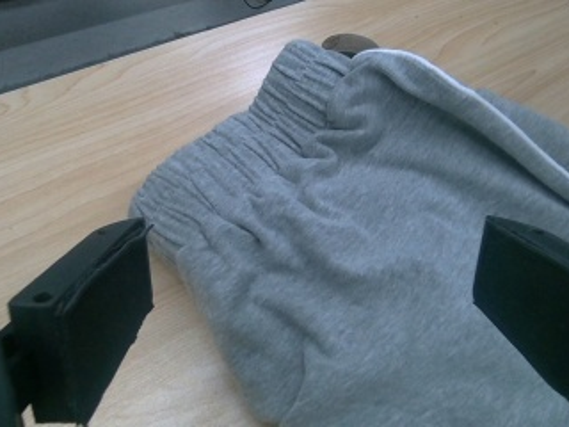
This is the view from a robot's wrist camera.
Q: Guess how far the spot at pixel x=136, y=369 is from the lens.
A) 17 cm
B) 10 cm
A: A
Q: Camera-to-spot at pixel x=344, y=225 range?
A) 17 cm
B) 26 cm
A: A
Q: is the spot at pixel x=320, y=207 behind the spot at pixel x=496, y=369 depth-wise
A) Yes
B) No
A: A
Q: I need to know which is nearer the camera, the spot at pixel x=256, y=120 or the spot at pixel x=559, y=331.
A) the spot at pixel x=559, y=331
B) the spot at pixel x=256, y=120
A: A
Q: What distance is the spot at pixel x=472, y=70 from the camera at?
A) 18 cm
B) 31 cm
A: B
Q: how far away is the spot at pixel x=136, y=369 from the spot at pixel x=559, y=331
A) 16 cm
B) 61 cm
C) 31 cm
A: A
